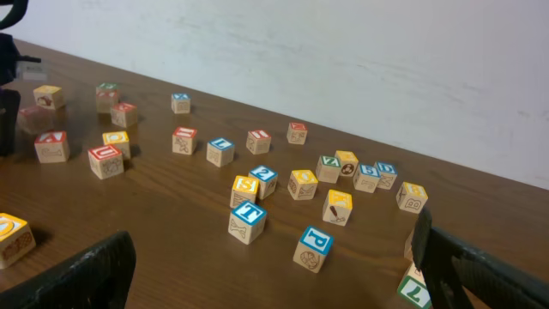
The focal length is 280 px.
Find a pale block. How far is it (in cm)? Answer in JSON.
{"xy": [249, 215], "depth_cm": 30.2}
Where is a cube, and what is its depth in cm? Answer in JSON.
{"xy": [50, 142], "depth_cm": 34.7}
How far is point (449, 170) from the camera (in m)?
0.552
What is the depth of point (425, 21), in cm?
48.7
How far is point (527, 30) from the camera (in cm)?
45.7
